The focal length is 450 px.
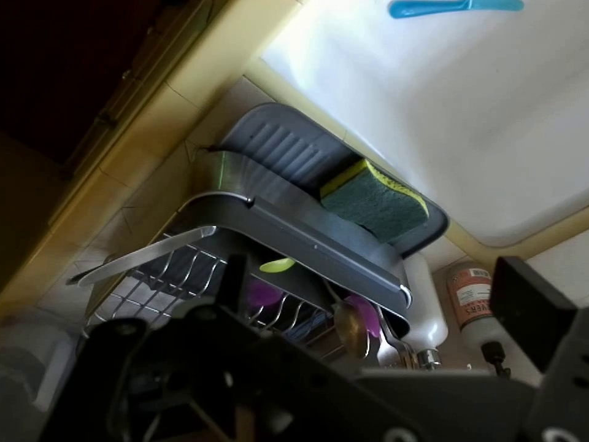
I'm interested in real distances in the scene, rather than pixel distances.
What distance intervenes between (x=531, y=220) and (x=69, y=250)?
67.3cm

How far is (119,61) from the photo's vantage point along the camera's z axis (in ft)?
4.326

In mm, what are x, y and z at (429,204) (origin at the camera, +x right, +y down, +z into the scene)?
(157, -20, 527)

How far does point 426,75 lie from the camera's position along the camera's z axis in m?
0.664

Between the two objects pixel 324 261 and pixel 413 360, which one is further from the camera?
pixel 413 360

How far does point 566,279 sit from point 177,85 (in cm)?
56.1

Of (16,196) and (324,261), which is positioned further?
(16,196)

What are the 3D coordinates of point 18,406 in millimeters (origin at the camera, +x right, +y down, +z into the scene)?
(-405, 272, 650)

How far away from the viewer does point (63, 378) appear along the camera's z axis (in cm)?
71.3

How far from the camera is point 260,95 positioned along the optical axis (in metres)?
0.486

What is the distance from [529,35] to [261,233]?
484mm

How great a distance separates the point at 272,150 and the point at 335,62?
17.3 cm

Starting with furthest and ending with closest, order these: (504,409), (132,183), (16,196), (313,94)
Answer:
1. (16,196)
2. (132,183)
3. (313,94)
4. (504,409)

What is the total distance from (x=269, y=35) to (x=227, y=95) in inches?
3.02

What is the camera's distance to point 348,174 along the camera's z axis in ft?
1.608

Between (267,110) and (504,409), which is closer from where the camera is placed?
(504,409)

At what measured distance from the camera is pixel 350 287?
18.54 inches

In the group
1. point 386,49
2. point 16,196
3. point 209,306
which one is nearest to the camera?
point 209,306

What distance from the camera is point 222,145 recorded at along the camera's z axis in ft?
1.559

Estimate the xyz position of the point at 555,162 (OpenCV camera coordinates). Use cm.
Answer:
(37.8, -8.4, 66.3)

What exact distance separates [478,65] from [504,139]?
135 millimetres

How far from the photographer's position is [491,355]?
0.603 meters

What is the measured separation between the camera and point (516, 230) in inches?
26.30
